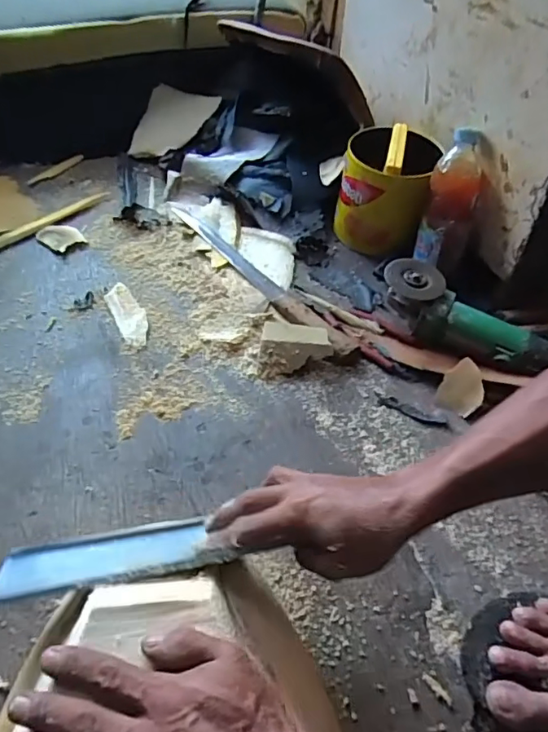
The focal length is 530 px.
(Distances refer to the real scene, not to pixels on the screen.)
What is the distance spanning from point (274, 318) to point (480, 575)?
0.388 m

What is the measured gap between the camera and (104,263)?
0.832 m

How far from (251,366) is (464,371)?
275 millimetres

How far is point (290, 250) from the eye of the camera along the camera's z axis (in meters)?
0.865

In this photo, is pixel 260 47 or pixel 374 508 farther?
pixel 260 47

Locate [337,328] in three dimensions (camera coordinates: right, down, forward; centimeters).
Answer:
(8.7, -5.7, 75.3)

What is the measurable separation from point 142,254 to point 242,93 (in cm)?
42.1

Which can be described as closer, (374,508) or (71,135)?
(374,508)

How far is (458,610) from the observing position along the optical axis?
0.562 m

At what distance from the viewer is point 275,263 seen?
84.2cm

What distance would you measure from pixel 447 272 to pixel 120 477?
55.0 centimetres

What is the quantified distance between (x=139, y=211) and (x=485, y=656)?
77.7cm

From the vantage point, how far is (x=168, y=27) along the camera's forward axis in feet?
3.200

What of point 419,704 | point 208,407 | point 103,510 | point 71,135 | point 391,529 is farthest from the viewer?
point 71,135

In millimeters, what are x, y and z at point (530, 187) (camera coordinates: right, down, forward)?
(329, -235, 688)

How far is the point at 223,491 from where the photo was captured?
609 mm

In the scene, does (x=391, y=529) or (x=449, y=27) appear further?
(x=449, y=27)

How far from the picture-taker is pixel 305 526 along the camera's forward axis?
0.420 m

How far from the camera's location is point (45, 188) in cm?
92.7

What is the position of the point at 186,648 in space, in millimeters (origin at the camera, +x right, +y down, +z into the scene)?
(-60, 182, 368)

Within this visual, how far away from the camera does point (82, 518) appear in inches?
22.75

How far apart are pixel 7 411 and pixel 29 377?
5.5 centimetres

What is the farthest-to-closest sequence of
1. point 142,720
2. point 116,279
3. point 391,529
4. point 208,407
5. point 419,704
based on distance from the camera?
point 116,279
point 208,407
point 419,704
point 391,529
point 142,720
